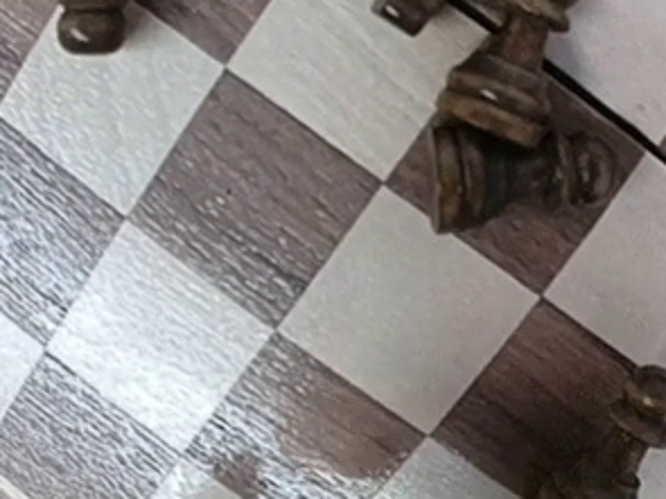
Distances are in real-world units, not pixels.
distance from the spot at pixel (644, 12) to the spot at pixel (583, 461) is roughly 7.0 centimeters
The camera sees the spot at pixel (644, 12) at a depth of 10.9 centimeters.
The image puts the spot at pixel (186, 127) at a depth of 12.0 centimeters.
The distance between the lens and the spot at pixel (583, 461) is 11.3 centimeters.
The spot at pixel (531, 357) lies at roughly 12.1 centimeters from the camera.
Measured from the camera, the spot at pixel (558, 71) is 11.2 centimeters away.
